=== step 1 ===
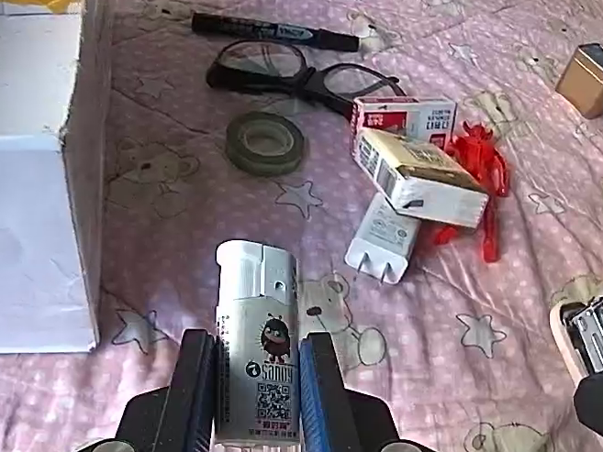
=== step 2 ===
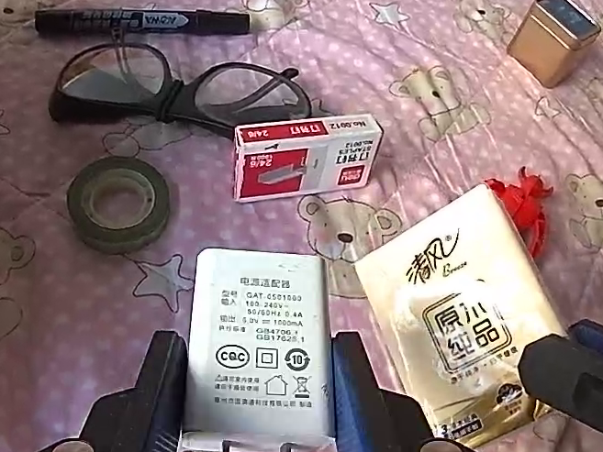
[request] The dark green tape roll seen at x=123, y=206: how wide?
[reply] Something like 0.049m.
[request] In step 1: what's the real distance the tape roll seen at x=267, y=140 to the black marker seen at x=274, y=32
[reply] Approximately 0.127m.
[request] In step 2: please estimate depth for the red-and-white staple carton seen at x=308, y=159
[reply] Close to 0.259m.
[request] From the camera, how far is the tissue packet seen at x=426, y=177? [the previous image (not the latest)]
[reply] 0.273m, roughly.
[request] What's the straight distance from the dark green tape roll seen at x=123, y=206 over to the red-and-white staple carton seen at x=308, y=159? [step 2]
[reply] Around 0.088m, point to point.
